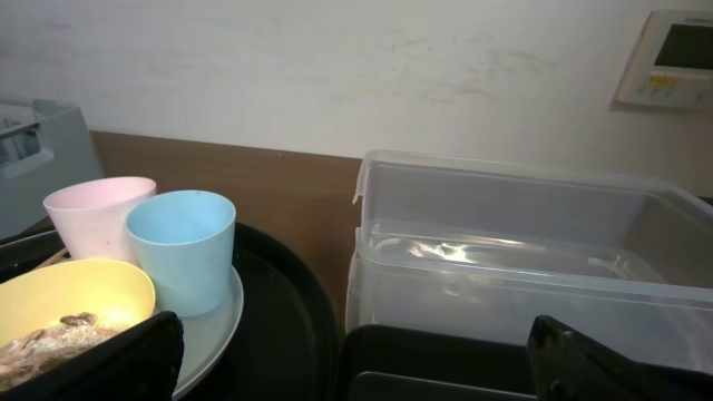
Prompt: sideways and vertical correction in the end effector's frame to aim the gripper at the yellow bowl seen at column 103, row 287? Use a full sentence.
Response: It's 19.1 centimeters to the left and 10.3 centimeters down in the gripper's frame.

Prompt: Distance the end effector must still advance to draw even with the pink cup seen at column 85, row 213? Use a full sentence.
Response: Looking down the gripper's axis, the fingertips are behind the pink cup seen at column 85, row 213 by 15.7 centimeters.

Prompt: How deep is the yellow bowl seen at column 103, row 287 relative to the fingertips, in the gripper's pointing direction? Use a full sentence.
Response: Projected onto the approach axis, the distance from the fingertips to the yellow bowl seen at column 103, row 287 comes to 14.6 centimeters.

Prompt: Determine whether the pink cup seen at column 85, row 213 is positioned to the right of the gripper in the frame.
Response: no

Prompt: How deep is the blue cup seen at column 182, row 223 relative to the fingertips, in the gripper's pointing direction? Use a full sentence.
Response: Moving straight along its axis, the tool tip reaches the level of the blue cup seen at column 182, row 223 after 18.9 centimeters.

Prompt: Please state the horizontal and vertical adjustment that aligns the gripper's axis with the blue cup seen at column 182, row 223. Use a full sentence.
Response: The gripper should go 14.2 centimeters to the left and 7.0 centimeters down.

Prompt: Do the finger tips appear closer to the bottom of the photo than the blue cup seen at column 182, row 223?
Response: Yes.

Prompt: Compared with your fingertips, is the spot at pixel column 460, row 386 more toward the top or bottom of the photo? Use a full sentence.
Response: The spot at pixel column 460, row 386 is nearer the bottom of the photo than the fingertips.

